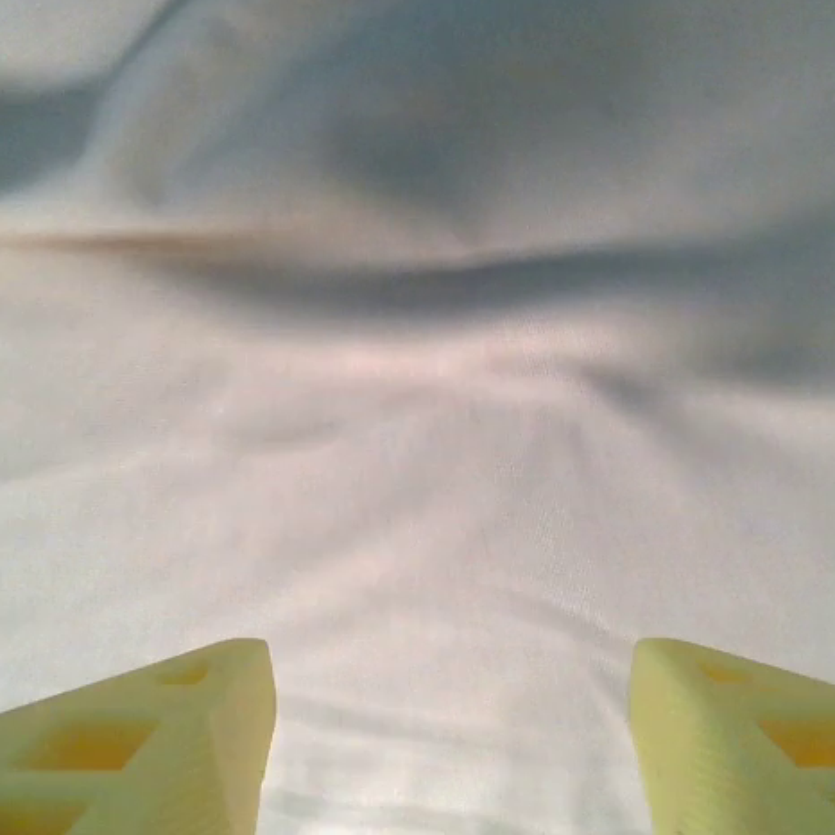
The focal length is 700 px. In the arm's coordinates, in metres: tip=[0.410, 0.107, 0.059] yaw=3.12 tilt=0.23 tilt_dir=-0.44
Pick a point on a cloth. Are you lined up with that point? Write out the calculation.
Cloth: at (447, 337)
Spot straight below the gripper: (498, 507)
Offset right in the picture ~ -0.010 m
Offset up in the picture ~ 0.034 m
Picture right, in the arm's axes = (cos(yaw), sin(yaw)) = (cos(3.12), sin(3.12)) = (-1.000, 0.022)
Picture up, in the arm's axes = (-sin(yaw), cos(yaw)) = (-0.022, -1.000)
Move = offset right * picture right + offset up * picture up = -0.010 * (-1.000, 0.022) + 0.034 * (-0.022, -1.000) = (0.009, -0.034) m
Goal = tip + move = (0.410, 0.107) + (0.009, -0.034) = (0.419, 0.073) m
Distance to move = sqrt(0.009**2 + (-0.034)**2) = 0.035 m
Lined up (within 0.02 m)? 0.035 >= 0.02, so no
